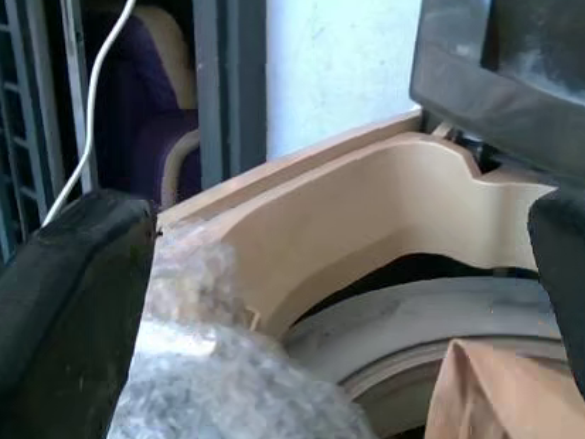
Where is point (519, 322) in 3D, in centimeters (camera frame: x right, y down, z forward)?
(17.3, 7.8, 43.8)

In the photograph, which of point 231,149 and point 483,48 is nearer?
point 483,48

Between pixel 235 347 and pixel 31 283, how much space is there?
0.128 m

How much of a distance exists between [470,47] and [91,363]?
0.396 metres

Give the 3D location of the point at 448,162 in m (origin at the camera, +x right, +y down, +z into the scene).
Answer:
(0.118, -0.043, 0.426)

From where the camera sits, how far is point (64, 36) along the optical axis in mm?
1095

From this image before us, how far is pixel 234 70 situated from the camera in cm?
74.9

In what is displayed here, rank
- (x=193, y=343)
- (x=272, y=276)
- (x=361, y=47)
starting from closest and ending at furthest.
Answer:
(x=193, y=343) < (x=272, y=276) < (x=361, y=47)

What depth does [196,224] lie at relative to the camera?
1.023 feet

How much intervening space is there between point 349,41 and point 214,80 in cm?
20.3

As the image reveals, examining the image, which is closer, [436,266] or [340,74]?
[436,266]

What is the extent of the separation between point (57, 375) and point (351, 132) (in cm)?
37.2

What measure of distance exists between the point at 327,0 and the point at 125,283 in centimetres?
65.5

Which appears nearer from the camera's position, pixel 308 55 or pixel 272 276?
pixel 272 276

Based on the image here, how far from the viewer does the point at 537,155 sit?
396mm

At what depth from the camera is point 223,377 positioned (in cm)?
17.9

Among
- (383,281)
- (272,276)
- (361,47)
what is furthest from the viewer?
(361,47)

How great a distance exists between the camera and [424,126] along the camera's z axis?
45.5 centimetres

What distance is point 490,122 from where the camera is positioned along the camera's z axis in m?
0.413

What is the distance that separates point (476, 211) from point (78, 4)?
3.014 ft

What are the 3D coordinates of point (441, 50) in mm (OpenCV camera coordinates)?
(114, -130, 426)

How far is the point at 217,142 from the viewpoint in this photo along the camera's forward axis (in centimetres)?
81.4

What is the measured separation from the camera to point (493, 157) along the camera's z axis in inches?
16.74
